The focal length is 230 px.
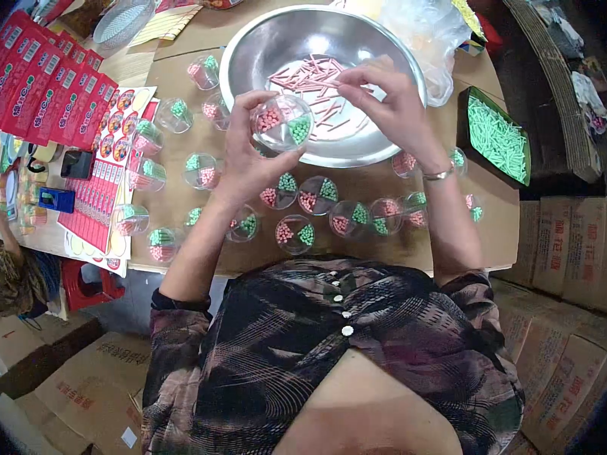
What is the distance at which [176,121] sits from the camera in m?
0.39

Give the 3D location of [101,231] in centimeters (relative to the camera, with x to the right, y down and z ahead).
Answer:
(-47.9, 0.9, 40.1)

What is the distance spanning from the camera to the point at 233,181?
0.809 ft

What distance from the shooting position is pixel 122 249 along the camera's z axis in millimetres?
415

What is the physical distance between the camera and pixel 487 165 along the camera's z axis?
1.369 ft

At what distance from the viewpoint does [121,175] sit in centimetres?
39.9

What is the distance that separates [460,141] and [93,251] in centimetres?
94.3

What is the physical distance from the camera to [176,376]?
17.1 centimetres

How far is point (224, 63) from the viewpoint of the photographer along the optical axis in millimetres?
307

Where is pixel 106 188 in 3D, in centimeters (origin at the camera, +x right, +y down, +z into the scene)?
(-47.3, -9.5, 40.4)

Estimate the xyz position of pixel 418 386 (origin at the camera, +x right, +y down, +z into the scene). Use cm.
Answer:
(9.6, 13.1, 14.1)

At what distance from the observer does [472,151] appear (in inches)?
16.05

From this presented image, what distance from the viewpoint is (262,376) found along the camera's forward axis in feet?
0.52
